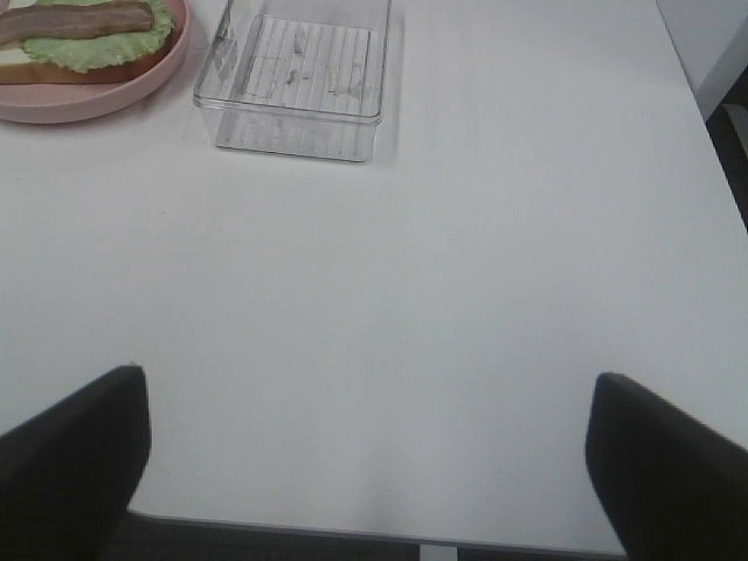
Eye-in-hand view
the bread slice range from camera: 44.4 centimeters.
